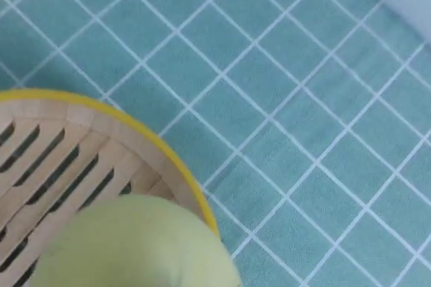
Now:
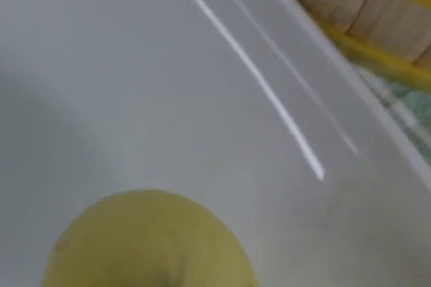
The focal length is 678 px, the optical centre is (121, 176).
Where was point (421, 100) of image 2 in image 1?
out of view
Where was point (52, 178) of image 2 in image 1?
out of view
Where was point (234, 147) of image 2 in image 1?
out of view
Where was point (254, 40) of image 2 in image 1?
out of view
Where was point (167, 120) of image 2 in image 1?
out of view
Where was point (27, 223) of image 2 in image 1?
out of view
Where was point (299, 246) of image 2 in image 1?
out of view
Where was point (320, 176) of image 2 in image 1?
out of view
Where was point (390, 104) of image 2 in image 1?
out of view
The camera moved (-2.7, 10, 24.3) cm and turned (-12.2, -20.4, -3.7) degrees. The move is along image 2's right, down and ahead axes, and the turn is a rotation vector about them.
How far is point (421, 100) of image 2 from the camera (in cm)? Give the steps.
Match in image 1: out of view, so can't triangulate
Estimated depth ≈ 19.9 cm
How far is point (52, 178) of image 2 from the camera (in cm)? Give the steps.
Match in image 1: out of view, so can't triangulate
Estimated depth ≈ 20.9 cm
